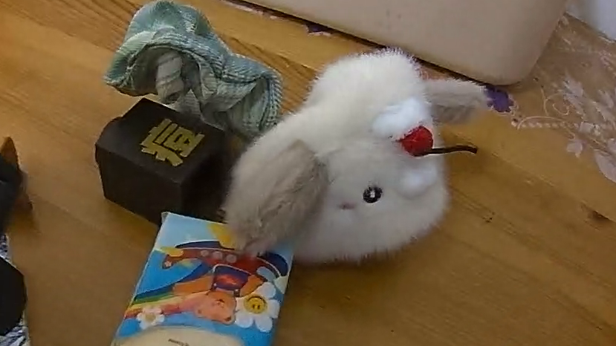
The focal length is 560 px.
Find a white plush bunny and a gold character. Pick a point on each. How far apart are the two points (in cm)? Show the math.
White plush bunny: pixel (351, 177), depth ≈ 17.9 cm
Gold character: pixel (163, 151), depth ≈ 20.0 cm
Offset across the image ≈ 6.6 cm
Depth offset = 20.0 − 17.9 = 2.1 cm
Total distance = √(offset across the image² + depth offset²) = √(6.6² + 2.1²) = 6.9 cm
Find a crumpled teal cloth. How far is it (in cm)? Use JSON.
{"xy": [192, 70], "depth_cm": 18.7}
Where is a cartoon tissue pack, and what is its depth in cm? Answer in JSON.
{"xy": [199, 322], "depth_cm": 18.2}
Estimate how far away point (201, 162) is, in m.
0.198
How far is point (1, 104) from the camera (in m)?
0.258
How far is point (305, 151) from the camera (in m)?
0.177
